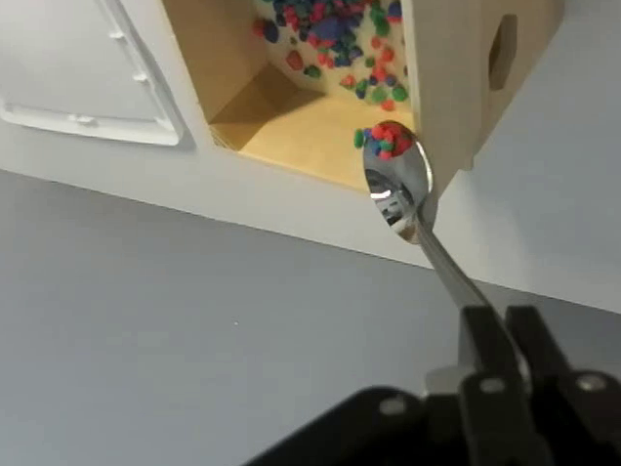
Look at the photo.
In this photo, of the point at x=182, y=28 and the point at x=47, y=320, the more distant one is the point at x=47, y=320.
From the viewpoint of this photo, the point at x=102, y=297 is 87.9 centimeters away.
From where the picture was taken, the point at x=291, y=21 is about 37.9 centimeters away.
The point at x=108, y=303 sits 86.8 centimeters from the camera.
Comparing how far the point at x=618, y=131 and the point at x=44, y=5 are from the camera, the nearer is the point at x=618, y=131.
